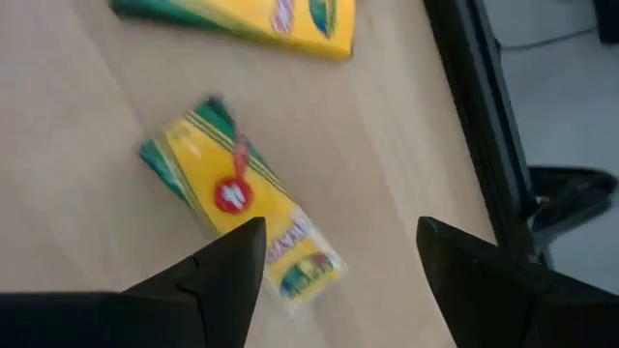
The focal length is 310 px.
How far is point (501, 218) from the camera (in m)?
0.198
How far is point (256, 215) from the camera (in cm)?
12.5
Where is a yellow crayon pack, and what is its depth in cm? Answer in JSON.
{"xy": [188, 153], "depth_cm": 11.8}
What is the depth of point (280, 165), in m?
0.149
